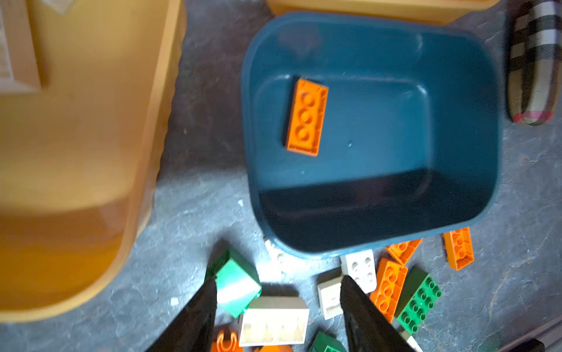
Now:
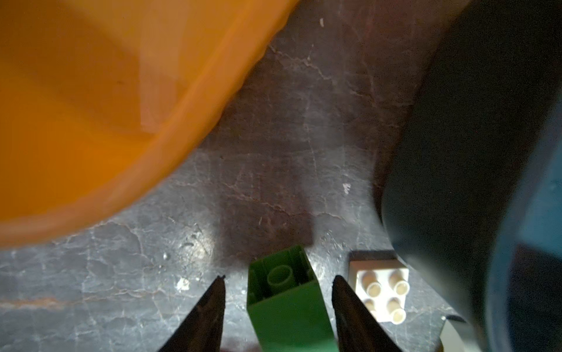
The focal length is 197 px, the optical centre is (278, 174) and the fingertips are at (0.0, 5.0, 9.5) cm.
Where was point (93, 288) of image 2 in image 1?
[123, 331]
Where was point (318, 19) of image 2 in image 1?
[182, 130]
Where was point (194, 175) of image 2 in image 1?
[153, 240]
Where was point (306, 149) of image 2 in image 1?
[208, 195]
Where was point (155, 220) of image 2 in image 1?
[142, 275]
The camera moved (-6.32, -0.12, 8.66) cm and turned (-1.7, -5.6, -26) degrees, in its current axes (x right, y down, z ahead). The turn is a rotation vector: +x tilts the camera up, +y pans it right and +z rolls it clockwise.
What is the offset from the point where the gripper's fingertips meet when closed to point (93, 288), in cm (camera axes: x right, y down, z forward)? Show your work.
Same point in image 1: (123, 331)
Lens distortion: small, but non-square pixels can throw off triangulation
Estimated depth ~ 10.3 cm
Right of the camera ~ -9.7 cm
Down from the camera ~ 5.6 cm
From the fingertips = (right, down, depth) - fingertips = (-9.7, 5.6, 10.3) - (0.0, 5.0, 9.5) = (-9.7, 0.6, 0.8) cm
Between the fingers? no
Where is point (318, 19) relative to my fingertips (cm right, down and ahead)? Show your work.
Same point in image 1: (182, 130)
Lens distortion: small
Without the rotation = (182, 130) rotated by (1.7, 5.6, 26) degrees = (232, 93)
Parallax in x = 232 - 318 = -86 px
Pixels from centre = 232 - 278 = -46 px
Depth = (focal length * move right - pixels from centre * move ahead) / parallax = (197 * (-6.32) - (-46) * 8.66) / (-86) = (-1245.04 - (-398.36)) / (-86) = -846.68 / (-86) = 9.8 cm
Right of the camera ~ 2.0 cm
Down from the camera ~ -7.2 cm
From the fingertips = (right, down, depth) - fingertips = (2.0, -7.2, 9.8) - (0.0, 5.0, 9.5) = (2.0, -12.2, 0.3) cm
Between the fingers? no
